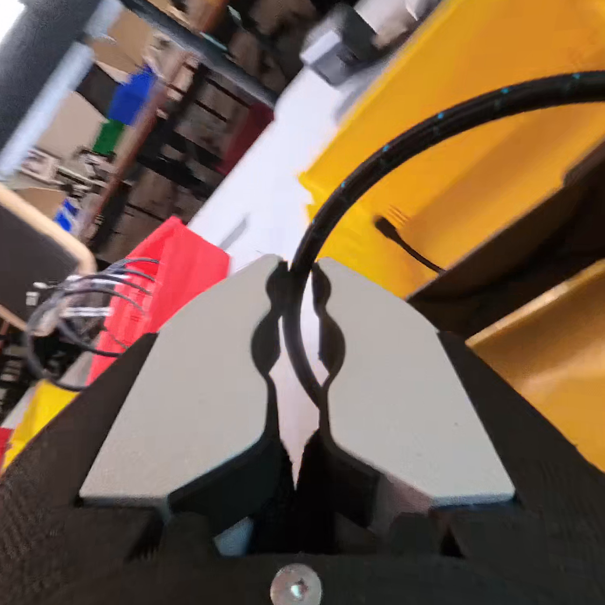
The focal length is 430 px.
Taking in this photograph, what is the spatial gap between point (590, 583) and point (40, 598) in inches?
2.64

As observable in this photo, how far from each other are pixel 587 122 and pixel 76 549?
338 millimetres

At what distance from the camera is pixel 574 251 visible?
0.231 m

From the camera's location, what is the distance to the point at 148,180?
3.869 metres

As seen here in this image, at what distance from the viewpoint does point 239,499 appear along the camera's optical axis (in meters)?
0.071

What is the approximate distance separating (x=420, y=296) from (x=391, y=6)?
0.463 metres

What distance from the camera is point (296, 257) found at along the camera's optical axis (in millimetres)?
127

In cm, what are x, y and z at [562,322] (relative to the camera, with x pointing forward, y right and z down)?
(24.9, 14.9, 1.1)

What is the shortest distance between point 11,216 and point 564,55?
2.718 ft

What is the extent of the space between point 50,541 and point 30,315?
3.263 ft

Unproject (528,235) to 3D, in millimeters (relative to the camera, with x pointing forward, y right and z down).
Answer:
(216, 113, -34)

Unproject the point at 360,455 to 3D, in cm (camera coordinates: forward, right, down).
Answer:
(6.9, 0.9, 2.4)

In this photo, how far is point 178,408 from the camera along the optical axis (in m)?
0.078

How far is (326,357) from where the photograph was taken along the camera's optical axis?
10.3 centimetres

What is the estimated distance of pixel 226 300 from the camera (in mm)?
106

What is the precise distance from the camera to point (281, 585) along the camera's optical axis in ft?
0.169

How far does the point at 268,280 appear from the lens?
0.112m
